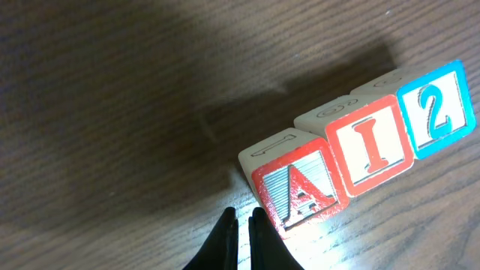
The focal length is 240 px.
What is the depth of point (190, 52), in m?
0.10
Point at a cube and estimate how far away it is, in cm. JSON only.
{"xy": [289, 165], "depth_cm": 8.4}
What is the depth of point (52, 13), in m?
0.09
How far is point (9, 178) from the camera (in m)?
0.10
